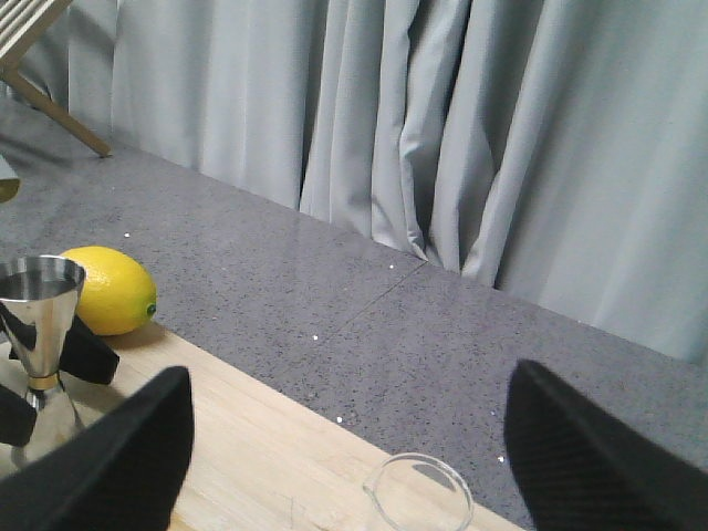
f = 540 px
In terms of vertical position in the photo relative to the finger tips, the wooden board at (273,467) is further down.
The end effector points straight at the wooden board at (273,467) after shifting 5.0 cm to the left and 16.8 cm down.
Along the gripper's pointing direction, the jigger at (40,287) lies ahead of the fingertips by 16.6 cm.
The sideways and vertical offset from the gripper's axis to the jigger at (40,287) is 16.4 cm to the left and 4.6 cm down.
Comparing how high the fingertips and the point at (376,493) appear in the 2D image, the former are higher.
